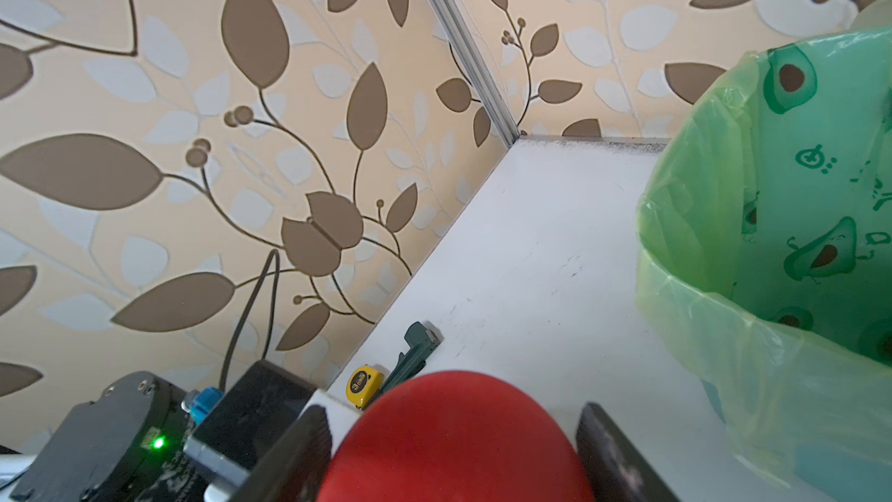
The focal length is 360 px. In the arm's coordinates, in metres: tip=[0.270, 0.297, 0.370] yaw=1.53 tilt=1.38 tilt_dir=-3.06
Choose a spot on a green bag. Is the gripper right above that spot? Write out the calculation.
Green bag: at (795, 216)
Going straight down, the gripper lands at: (451, 427)
Error right in the image ≈ 0.203 m
Error up in the image ≈ 0.204 m
Image right, in the arm's axes = (cos(yaw), sin(yaw)) = (cos(1.53), sin(1.53)) = (0.041, 0.999)
Image up, in the arm's axes = (-sin(yaw), cos(yaw)) = (-0.999, 0.041)
Move = error right × image right + error up × image up = 0.203 × (0.041, 0.999) + 0.204 × (-0.999, 0.041) = (-0.195, 0.211) m
Goal = tip + move = (0.270, 0.297) + (-0.195, 0.211) = (0.075, 0.508) m
Length of the move = √((-0.195)² + 0.211²) = 0.287 m
Lined up (within 0.02 m)? 0.287 ≥ 0.02, so no
